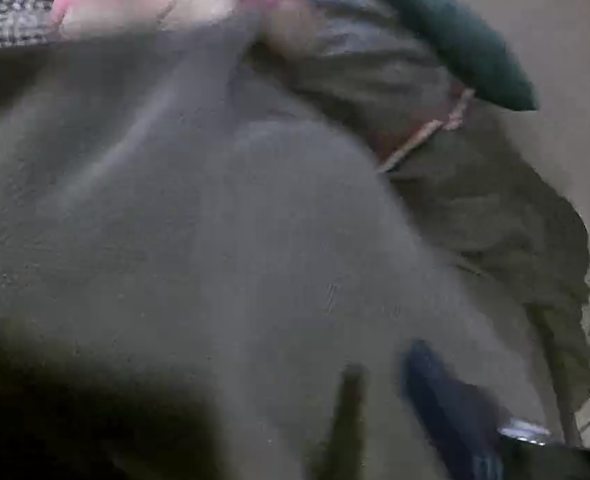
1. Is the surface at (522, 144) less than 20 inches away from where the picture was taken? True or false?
false
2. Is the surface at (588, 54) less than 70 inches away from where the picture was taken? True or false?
true
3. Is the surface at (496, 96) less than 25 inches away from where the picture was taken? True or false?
false
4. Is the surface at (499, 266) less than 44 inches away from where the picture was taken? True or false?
true
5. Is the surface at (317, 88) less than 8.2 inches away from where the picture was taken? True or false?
false
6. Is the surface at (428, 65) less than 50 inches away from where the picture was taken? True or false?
true
